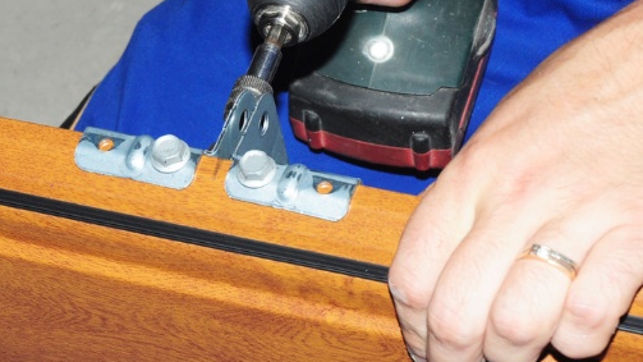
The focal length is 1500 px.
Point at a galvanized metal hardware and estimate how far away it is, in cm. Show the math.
Location: (230, 145)
Opposite edges: (81, 141), (359, 181)
Apparent size = sqrt((359 - 81)^2 + (181 - 141)^2) = 281 px
Real size ≈ 11.0 cm
Depth = focal length * real size / apparent size = 1500 * 11.0 / 281 = 58.7 cm
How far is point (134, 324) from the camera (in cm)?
61.0
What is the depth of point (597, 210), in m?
0.535
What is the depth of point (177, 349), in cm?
61.4
